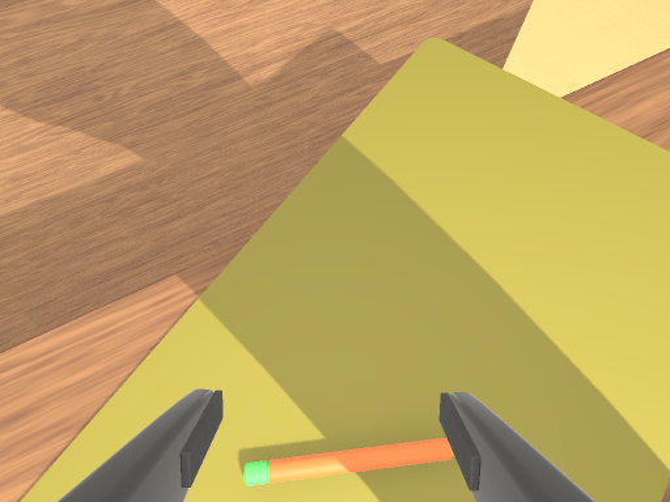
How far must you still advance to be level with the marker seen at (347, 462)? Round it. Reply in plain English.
The fingertips would draw even with the marker seen at (347, 462) after a forward move of 4 in.

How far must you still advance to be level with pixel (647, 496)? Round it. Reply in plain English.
The fingertips would draw even with pixel (647, 496) after a forward move of 4 in.

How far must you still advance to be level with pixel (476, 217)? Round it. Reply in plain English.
The fingertips would draw even with pixel (476, 217) after a forward move of 7 in.

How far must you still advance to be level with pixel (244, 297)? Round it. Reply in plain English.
The fingertips would draw even with pixel (244, 297) after a forward move of 6 in.

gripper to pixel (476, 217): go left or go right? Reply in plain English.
Pixel (476, 217) lies to the gripper's right.

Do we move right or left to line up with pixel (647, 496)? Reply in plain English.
With the gripper as reference, pixel (647, 496) sits to the right.

